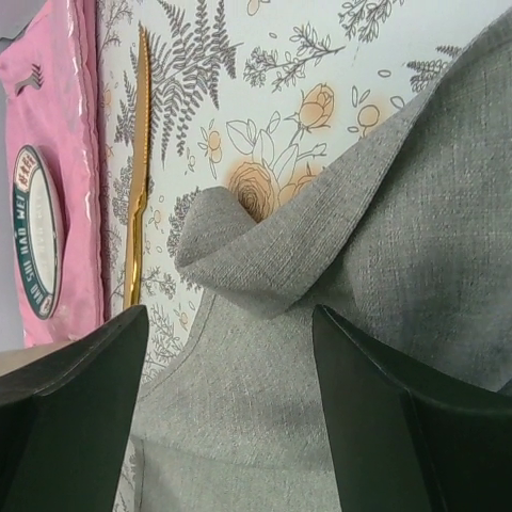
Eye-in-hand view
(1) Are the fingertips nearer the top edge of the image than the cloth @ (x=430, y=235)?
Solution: no
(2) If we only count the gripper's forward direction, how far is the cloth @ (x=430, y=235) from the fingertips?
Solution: 0.8 cm
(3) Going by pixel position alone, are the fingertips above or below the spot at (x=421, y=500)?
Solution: above
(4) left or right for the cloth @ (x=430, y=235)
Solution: right
